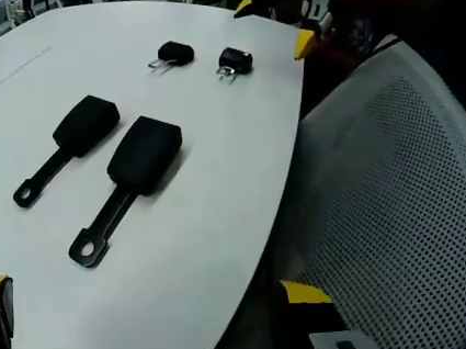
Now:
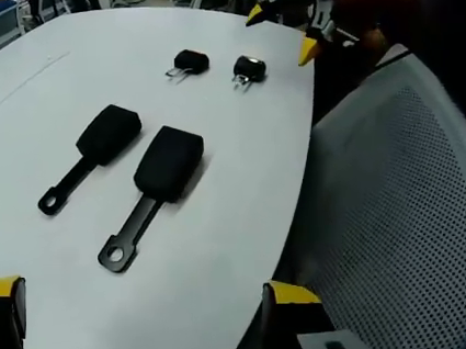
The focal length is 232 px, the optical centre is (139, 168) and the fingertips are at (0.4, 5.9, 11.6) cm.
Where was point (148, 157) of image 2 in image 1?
[123, 148]
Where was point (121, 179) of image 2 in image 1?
[96, 171]
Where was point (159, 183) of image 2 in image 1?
[134, 175]
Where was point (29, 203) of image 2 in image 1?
[4, 195]
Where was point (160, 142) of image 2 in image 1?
[136, 132]
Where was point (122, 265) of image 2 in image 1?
[93, 259]
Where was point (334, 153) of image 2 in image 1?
[323, 150]
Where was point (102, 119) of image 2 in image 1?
[79, 109]
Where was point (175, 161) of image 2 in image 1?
[151, 152]
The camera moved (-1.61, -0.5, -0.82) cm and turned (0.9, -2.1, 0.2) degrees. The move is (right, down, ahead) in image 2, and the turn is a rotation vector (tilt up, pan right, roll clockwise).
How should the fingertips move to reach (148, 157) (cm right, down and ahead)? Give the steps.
Match in image 1: (123, 148)
Lens distortion: small
Without the rotation = (123, 148) rotated by (-0.9, 2.1, -0.2) degrees = (131, 152)
Disparity in x = 131 − 148 = -17 px
Pixels from centre = 131 − 139 = -8 px
Depth = (focal length × move right − pixels from centre × move ahead) / disparity = (232 × (-1.61) − (-8) × (-0.82)) / (-17) = (-373.52 − 6.56) / (-17) = -380.08 / (-17) = 22.4 cm
Right of the camera = (x − centre x) × depth / focal length = (148 − 139) × 22.4 / 232 = 0.9 cm
Down from the camera = (y − centre y) × depth / focal length = (157 − 168) × 22.4 / 232 = -1.1 cm
Offset = (right, down, depth) − fingertips = (0.9, -1.1, 22.4) − (0.4, 5.9, 11.6) = (0.5, -7.0, 10.8) cm
Between the fingers? no
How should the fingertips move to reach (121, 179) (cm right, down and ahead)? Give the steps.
Match in image 1: (96, 171)
Lens distortion: small
Without the rotation = (96, 171) rotated by (-0.9, 2.1, -0.2) degrees = (105, 175)
Disparity in x = 105 − 121 = -16 px
Pixels from centre = 105 − 139 = -34 px
Depth = (focal length × move right − pixels from centre × move ahead) / disparity = (232 × (-1.61) − (-34) × (-0.82)) / (-16) = (-373.52 − 27.88) / (-16) = -401.4 / (-16) = 25.1 cm
Right of the camera = (x − centre x) × depth / focal length = (121 − 139) × 25.1 / 232 = -1.9 cm
Down from the camera = (y − centre y) × depth / focal length = (179 − 168) × 25.1 / 232 = 1.2 cm
Offset = (right, down, depth) − fingertips = (-1.9, 1.2, 25.1) − (0.4, 5.9, 11.6) = (-2.3, -4.7, 13.5) cm
Between the fingers? no
